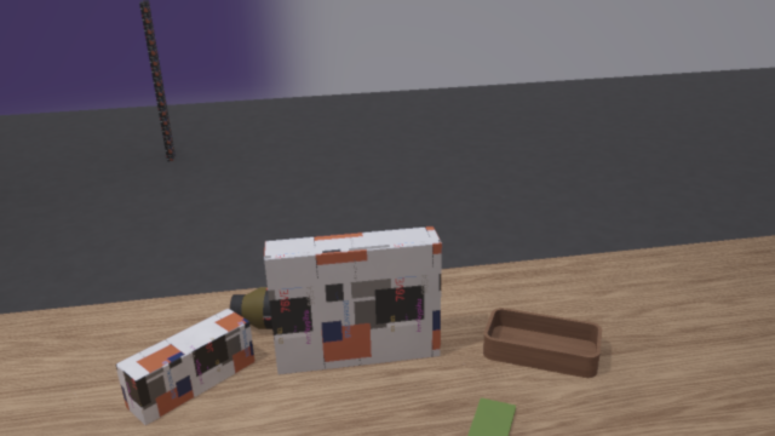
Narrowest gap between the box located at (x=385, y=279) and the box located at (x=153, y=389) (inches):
0.9
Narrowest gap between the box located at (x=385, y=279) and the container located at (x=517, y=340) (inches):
1.7
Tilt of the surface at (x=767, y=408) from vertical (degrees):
90
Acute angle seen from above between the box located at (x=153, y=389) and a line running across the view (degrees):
48
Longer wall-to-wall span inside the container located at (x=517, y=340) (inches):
4.2
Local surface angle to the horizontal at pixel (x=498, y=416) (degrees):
0
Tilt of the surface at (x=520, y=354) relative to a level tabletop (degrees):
90
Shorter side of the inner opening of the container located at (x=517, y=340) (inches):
2.1
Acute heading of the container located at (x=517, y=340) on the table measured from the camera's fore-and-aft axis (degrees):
70
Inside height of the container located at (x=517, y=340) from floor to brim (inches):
0.8
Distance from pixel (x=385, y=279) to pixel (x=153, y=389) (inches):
9.0
